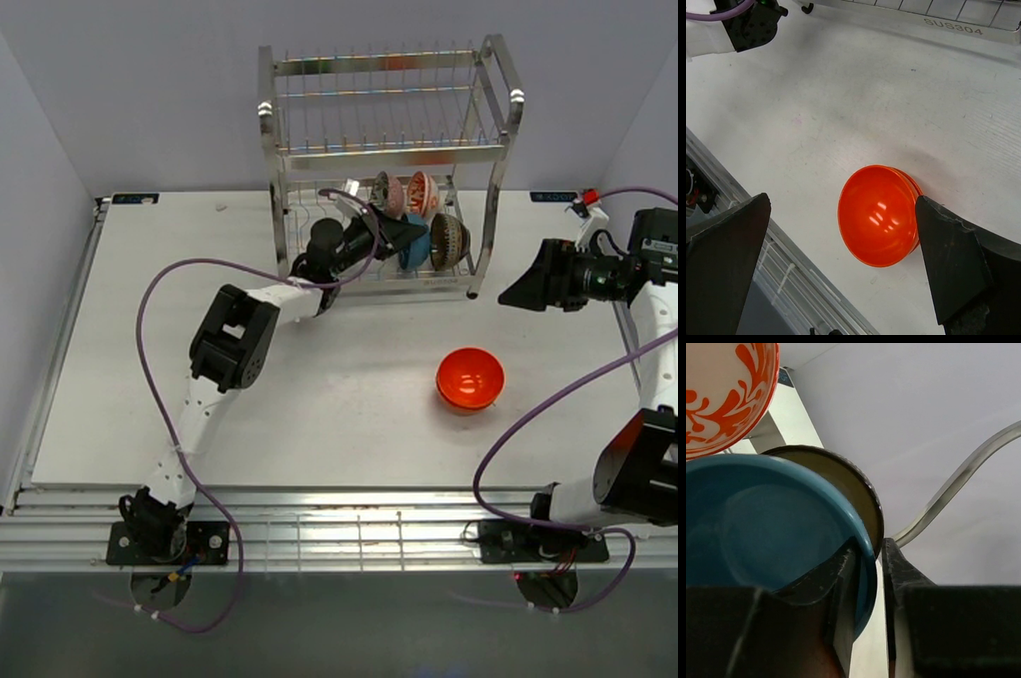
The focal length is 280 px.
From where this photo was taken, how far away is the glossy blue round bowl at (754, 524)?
6.5 inches

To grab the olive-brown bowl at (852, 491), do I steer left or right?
Left

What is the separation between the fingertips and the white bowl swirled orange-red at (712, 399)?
5.6 inches

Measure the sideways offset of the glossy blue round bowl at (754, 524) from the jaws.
Left 2.8 inches

